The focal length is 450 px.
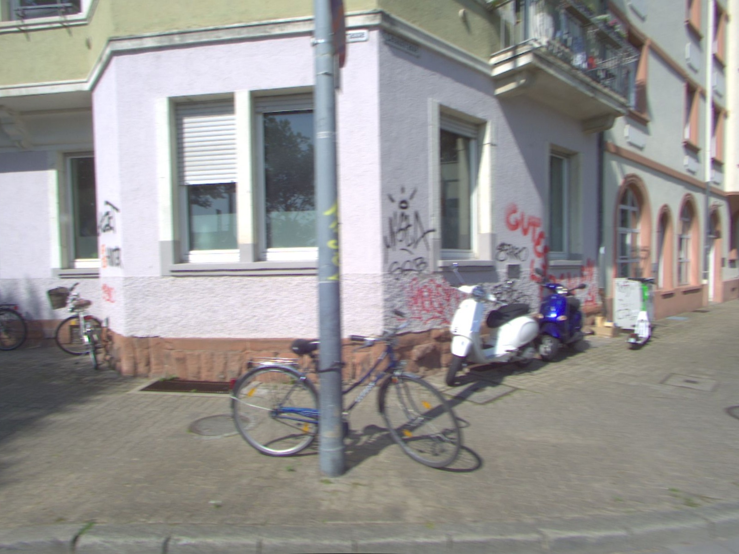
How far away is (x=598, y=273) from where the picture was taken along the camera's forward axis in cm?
965

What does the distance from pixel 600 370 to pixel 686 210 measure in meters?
11.2

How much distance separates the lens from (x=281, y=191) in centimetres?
1358

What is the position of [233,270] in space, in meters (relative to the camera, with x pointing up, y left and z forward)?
(0.08, 1.69, 5.55)

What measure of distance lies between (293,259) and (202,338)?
1.50 metres

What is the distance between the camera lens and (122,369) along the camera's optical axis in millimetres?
5891

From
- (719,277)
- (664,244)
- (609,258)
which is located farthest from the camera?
(719,277)

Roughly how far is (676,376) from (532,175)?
3.55 meters

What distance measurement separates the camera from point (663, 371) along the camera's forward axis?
21.1 ft

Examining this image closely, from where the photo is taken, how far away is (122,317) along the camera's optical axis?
594 cm

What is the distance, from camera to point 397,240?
5508 millimetres

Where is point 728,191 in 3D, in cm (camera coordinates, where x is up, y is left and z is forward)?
(303, -1324, 1762)

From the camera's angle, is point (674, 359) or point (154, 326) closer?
point (154, 326)

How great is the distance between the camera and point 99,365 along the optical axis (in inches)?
238

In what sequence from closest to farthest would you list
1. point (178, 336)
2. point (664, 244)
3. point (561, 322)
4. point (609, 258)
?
point (178, 336)
point (561, 322)
point (609, 258)
point (664, 244)

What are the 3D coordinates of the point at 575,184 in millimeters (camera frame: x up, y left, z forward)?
(1746, -4022, 9180)

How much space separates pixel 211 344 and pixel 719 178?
60.4ft

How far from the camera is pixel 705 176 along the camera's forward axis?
15332 millimetres

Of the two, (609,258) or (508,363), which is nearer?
(508,363)

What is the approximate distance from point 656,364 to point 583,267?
2.59 metres

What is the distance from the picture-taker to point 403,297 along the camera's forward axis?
5.64 metres

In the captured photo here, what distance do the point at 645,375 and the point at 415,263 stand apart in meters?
3.35

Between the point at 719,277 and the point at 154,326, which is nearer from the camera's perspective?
the point at 154,326
